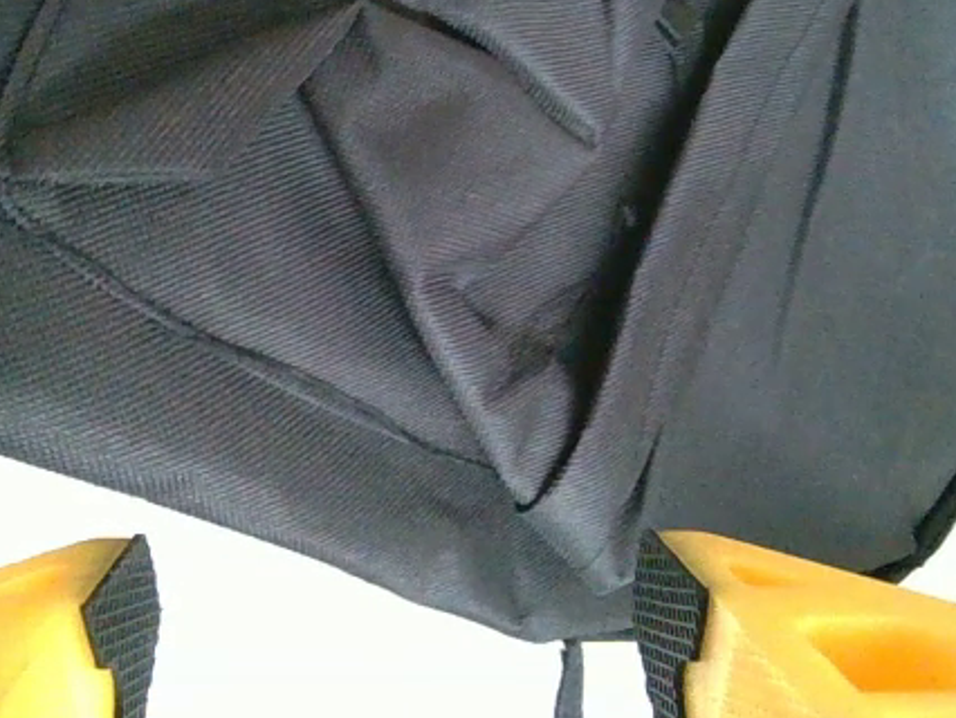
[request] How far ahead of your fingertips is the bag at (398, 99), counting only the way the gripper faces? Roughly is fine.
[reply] About 0.08 m
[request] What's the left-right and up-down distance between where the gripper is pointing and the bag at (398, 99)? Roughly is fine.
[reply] 0.00 m right; 0.03 m up
